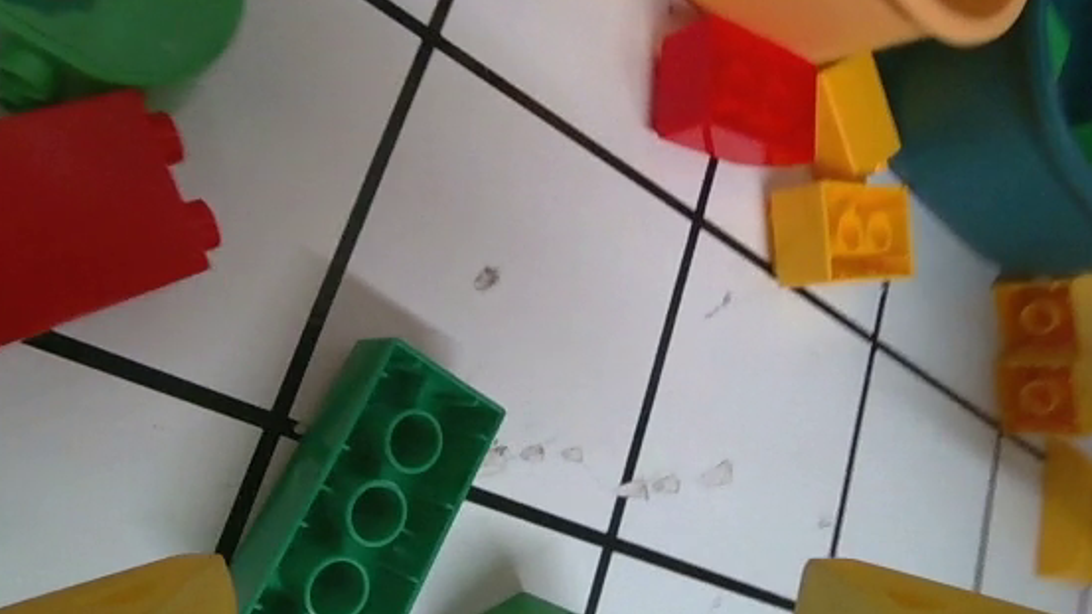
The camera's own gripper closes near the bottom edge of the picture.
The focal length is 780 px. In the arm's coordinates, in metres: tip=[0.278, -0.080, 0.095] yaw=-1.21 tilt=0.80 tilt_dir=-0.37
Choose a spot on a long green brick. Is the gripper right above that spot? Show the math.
Long green brick: pixel (370, 514)
Spot straight below the gripper: (309, 516)
Error right in the image ≈ 0.014 m
Error up in the image ≈ -0.001 m
Image right, in the arm's axes = (cos(yaw), sin(yaw)) = (cos(-1.21), sin(-1.21)) = (0.353, -0.936)
Image up, in the arm's axes = (-sin(yaw), cos(yaw)) = (0.936, 0.353)
Move = error right × image right + error up × image up = 0.014 × (0.353, -0.936) + (-0.001) × (0.936, 0.353) = (0.004, -0.013) m
Goal = tip + move = (0.278, -0.080) + (0.004, -0.013) = (0.282, -0.093) m
Distance to move = √(0.004² + (-0.013)²) = 0.014 m
Lined up (within 0.02 m)? 0.014 < 0.02, so yes
